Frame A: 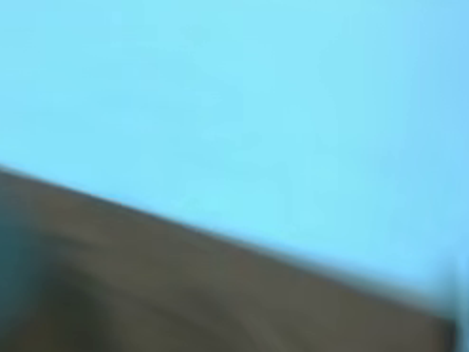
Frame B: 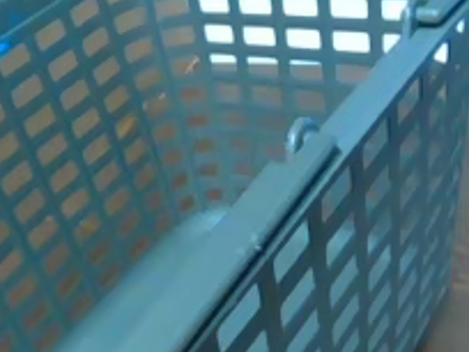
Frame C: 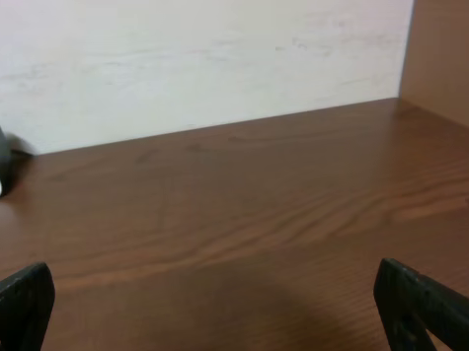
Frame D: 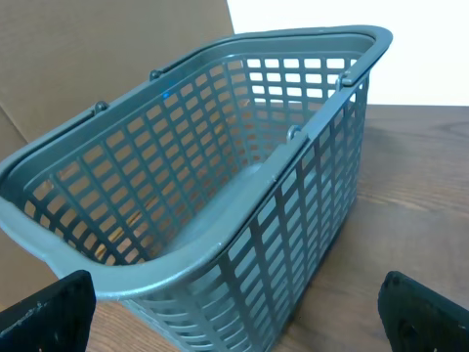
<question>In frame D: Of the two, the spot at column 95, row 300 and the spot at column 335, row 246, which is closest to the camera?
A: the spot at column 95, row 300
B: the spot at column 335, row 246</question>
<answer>A</answer>
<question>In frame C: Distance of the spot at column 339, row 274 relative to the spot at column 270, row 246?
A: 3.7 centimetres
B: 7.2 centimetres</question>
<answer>B</answer>
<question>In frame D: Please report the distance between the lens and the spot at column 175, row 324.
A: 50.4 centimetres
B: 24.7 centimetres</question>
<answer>B</answer>
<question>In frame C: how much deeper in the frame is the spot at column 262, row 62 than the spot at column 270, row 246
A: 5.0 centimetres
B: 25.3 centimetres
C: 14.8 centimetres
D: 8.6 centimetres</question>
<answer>B</answer>
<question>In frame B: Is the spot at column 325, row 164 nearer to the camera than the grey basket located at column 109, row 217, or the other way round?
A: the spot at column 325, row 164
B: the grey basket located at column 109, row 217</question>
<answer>A</answer>
